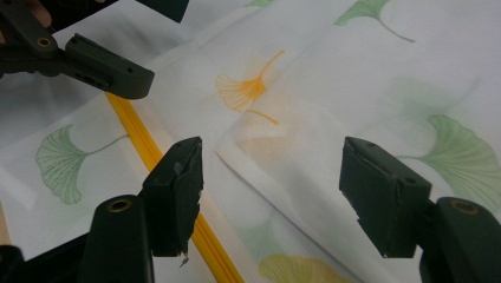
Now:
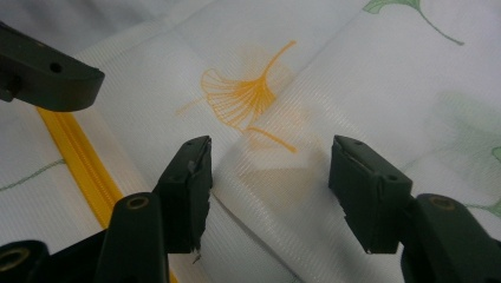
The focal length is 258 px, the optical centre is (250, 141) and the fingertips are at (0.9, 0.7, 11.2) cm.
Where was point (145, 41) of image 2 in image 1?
[179, 59]
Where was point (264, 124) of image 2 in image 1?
[257, 107]
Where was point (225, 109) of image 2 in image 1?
[231, 99]
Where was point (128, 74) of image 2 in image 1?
[167, 81]
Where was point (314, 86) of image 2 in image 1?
[296, 80]
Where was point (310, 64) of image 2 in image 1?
[293, 65]
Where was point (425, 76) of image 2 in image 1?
[382, 67]
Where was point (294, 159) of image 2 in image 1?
[278, 131]
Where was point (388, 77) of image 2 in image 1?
[351, 70]
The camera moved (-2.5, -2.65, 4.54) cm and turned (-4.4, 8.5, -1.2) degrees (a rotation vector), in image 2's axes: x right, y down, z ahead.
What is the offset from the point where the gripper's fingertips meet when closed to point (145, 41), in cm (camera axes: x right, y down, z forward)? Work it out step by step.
In image 1: (179, 59)
Lens distortion: small
Corrected for the turn = (179, 59) rotated by (4.4, -8.5, 1.2) degrees = (135, 29)
Disparity in y = 29 − 41 = -12 px
Pixels from centre = 29 − 141 = -112 px
Depth = (focal length × move down − pixels from centre × move ahead) / disparity = (258 × (-2.65) − (-112) × 4.54) / (-12) = (-683.7 − (-508.48)) / (-12) = -175.22 / (-12) = 14.6 cm
Right of the camera = (x − centre x) × depth / focal length = (145 − 250) × 14.6 / 258 = -5.9 cm
Down from the camera = (y − centre y) × depth / focal length = (41 − 141) × 14.6 / 258 = -5.7 cm
Offset = (right, down, depth) − fingertips = (-5.9, -5.7, 14.6) − (0.9, 0.7, 11.2) = (-6.8, -6.4, 3.4) cm
Between the fingers? no
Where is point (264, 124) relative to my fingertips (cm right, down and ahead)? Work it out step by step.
In image 1: (257, 107)
Lens distortion: small
Corrected for the turn = (257, 107) rotated by (4.4, -8.5, 1.2) degrees = (219, 86)
Disparity in x = 219 − 264 = -45 px
Pixels from centre = 219 − 250 = -31 px
Depth = (focal length × move right − pixels from centre × move ahead) / disparity = (258 × (-2.5) − (-31) × 4.54) / (-45) = (-645 − (-140.74)) / (-45) = -504.26 / (-45) = 11.2 cm
Right of the camera = (x − centre x) × depth / focal length = (264 − 250) × 11.2 / 258 = 0.6 cm
Down from the camera = (y − centre y) × depth / focal length = (124 − 141) × 11.2 / 258 = -0.7 cm
Offset = (right, down, depth) − fingertips = (0.6, -0.7, 11.2) − (0.9, 0.7, 11.2) = (-0.3, -1.4, 0.0) cm
Between the fingers? maybe
